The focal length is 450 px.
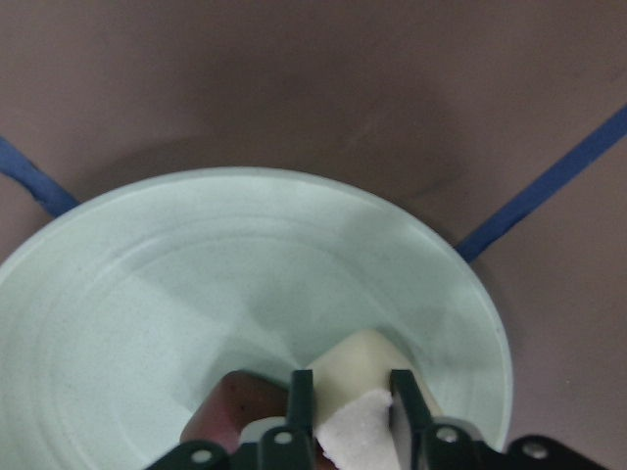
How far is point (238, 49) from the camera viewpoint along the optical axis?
145 mm

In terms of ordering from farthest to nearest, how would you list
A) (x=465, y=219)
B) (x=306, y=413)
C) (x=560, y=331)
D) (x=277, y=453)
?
(x=560, y=331) > (x=465, y=219) > (x=306, y=413) > (x=277, y=453)

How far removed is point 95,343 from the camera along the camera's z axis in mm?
171

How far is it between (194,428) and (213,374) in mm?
24

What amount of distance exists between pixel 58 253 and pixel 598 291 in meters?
0.21

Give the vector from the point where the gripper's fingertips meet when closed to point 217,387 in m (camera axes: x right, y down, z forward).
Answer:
(-0.049, -0.002, 0.007)

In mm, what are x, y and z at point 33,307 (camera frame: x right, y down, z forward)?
(-96, 25, 153)

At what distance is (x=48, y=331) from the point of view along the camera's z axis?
0.533 feet

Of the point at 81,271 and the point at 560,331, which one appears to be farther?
the point at 560,331

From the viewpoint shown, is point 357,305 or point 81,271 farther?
point 357,305

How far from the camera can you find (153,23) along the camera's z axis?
13.9 centimetres

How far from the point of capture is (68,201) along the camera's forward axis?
0.16 m

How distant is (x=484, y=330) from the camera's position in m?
0.17

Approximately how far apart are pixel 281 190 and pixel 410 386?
75 millimetres

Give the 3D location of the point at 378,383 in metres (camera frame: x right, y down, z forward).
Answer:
(0.019, 0.048, 0.144)

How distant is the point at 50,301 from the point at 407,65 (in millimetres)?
146

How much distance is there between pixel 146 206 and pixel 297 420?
0.08 metres

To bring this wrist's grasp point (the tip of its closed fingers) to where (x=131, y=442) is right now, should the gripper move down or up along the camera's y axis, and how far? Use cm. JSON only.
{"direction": "down", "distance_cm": 2.8}

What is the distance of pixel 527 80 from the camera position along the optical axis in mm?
157

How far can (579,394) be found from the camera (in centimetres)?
20.9

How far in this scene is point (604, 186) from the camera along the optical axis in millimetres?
174

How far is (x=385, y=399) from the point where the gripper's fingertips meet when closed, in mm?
22

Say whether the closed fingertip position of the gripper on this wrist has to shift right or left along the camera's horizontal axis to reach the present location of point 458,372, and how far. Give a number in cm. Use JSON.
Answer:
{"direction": "right", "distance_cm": 4.5}

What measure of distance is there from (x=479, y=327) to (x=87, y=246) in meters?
0.14

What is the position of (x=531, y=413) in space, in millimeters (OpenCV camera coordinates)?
(99, 84, 210)

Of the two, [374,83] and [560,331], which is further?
[560,331]

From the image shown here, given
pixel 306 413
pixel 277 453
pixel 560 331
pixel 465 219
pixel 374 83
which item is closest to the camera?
pixel 277 453
